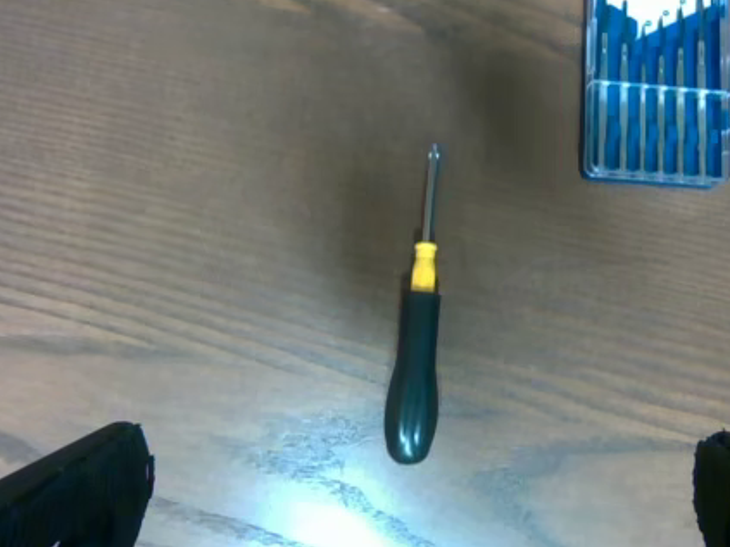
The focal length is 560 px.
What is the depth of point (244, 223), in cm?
27.4
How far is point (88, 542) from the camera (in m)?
0.082
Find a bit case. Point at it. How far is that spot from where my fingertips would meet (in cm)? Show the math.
Where the fingertips would meet: pixel (419, 460), depth ≈ 9.5 cm
Bit case: pixel (656, 38), depth ≈ 28.7 cm
Ahead = object depth − fingertip depth = 28.7 − 9.5 = 19.2 cm
Right of the fingertips ≈ 12.0 cm
Down from the fingertips ≈ -14.9 cm
Straight-line distance = √(ahead² + right² + down²) = √(19.2² + 12.0² + (-14.9)²) = 27.1 cm
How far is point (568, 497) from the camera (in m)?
0.260
